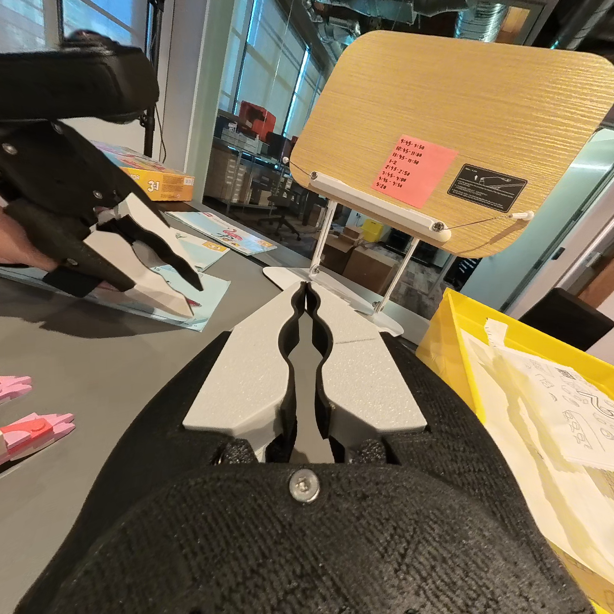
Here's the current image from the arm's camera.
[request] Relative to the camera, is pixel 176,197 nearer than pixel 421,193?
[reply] No
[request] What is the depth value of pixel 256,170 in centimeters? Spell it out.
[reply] Four hundred five centimetres
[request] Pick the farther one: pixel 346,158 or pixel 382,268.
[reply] Pixel 382,268
